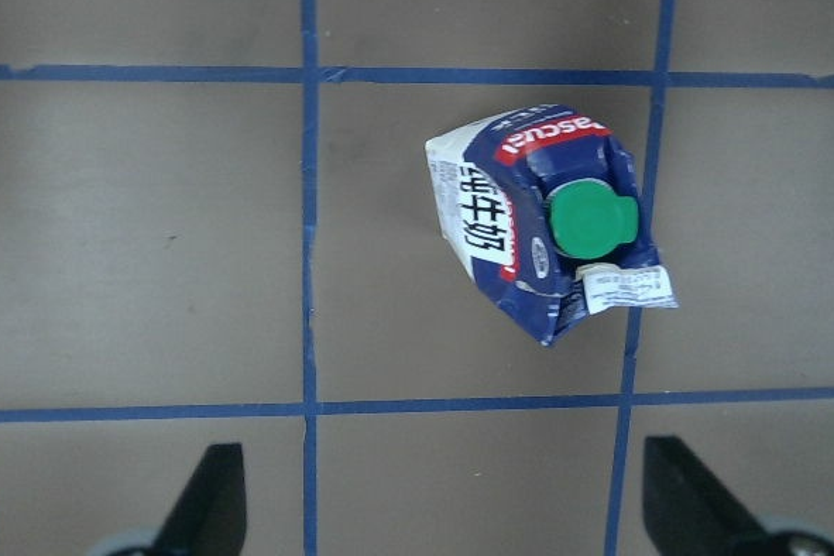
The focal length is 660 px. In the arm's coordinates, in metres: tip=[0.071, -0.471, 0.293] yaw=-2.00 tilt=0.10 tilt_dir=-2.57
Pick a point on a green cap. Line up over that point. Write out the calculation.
Green cap: at (593, 220)
Spot straight below the gripper: (377, 238)
Error right in the image: about 0.077 m
Error up in the image: about 0.040 m
Image right, in the arm's axes = (cos(yaw), sin(yaw)) = (cos(-2.00), sin(-2.00)) = (-0.416, -0.909)
Image up, in the arm's axes = (-sin(yaw), cos(yaw)) = (0.909, -0.416)
Move = error right * image right + error up * image up = 0.077 * (-0.416, -0.909) + 0.040 * (0.909, -0.416) = (0.004, -0.087) m
Goal = tip + move = (0.071, -0.471) + (0.004, -0.087) = (0.075, -0.558) m
Length of the move = sqrt(0.004^2 + (-0.087)^2) = 0.087 m
Already lined up (within 0.02 m)? 0.087 >= 0.02, so no
